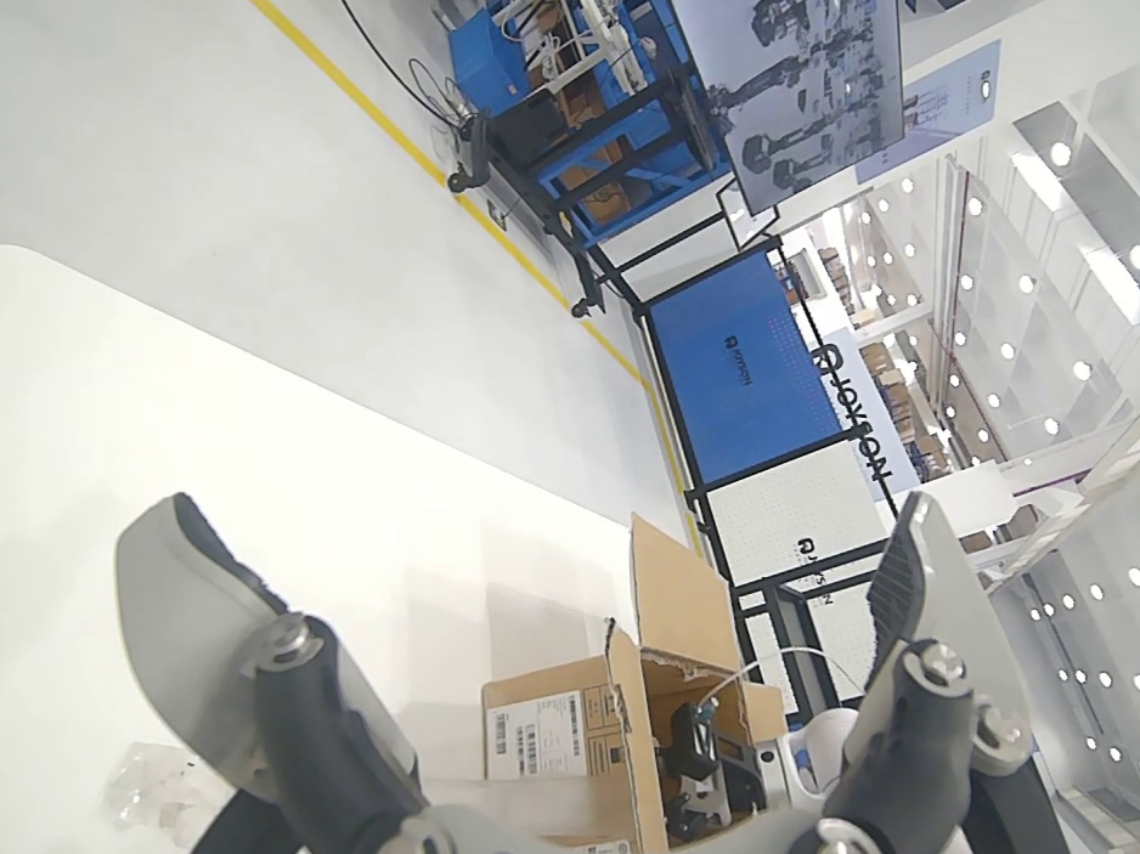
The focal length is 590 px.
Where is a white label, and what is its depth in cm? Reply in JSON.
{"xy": [531, 739], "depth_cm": 47.6}
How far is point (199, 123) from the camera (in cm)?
130.3
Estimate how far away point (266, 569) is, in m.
0.39
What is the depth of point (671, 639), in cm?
53.7
